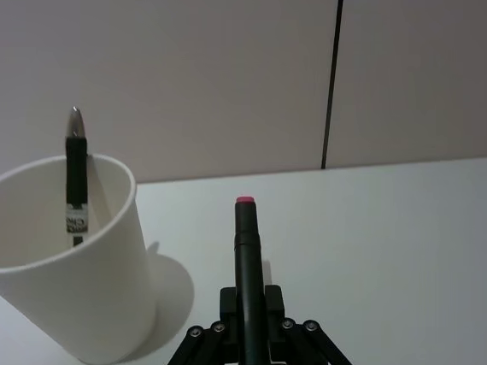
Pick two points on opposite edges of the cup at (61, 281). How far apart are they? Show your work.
Actual span ≈ 12.1 cm
Endpoints: (42, 160), (74, 355)
Apparent span = √((74 - 42)² + (355 - 160)²) = 198 px
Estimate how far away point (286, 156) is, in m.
0.362
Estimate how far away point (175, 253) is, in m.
0.294
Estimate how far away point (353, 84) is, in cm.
31.4
